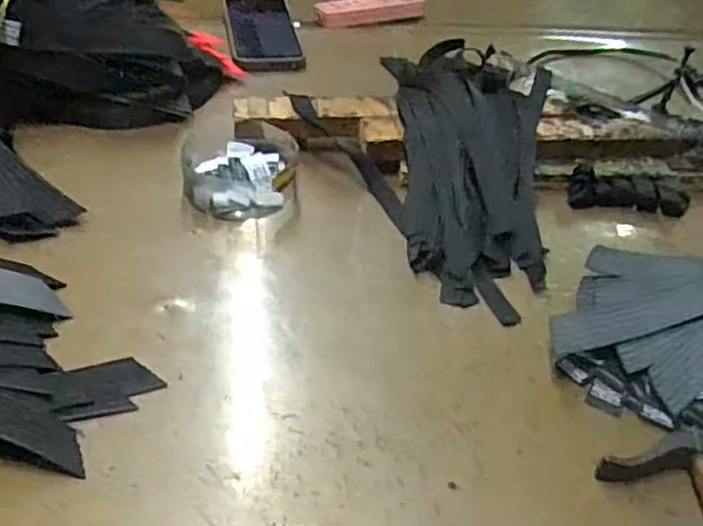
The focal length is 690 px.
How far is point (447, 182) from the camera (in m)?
0.57
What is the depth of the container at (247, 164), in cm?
60.7
